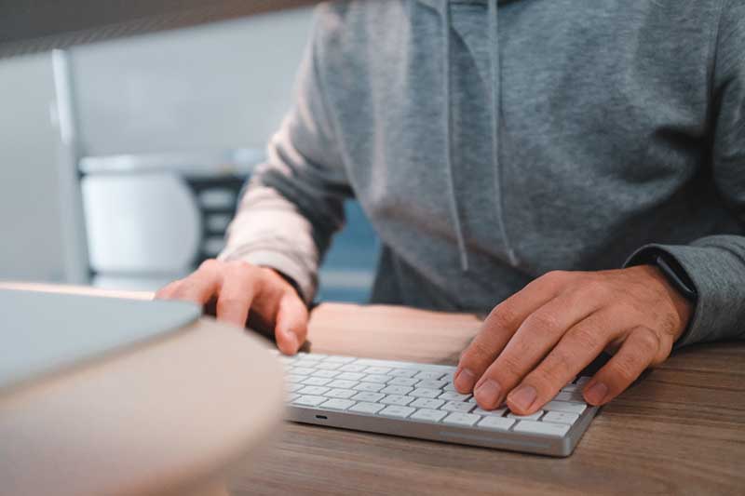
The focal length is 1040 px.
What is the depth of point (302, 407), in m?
0.566
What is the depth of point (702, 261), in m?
0.651
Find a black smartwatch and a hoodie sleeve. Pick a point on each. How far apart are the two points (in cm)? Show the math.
Black smartwatch: pixel (676, 275), depth ≈ 64.8 cm
Hoodie sleeve: pixel (294, 188), depth ≈ 97.0 cm
Gap across the image ≈ 27.2 cm
Depth gap = 97.0 - 64.8 = 32.2 cm
Distance = √(gap across the image² + depth gap²) = √(27.2² + 32.2²) = 42.2 cm
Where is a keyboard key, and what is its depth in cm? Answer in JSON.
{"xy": [541, 428], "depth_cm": 52.2}
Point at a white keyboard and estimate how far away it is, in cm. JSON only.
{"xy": [426, 406], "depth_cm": 55.5}
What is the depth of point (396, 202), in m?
0.889
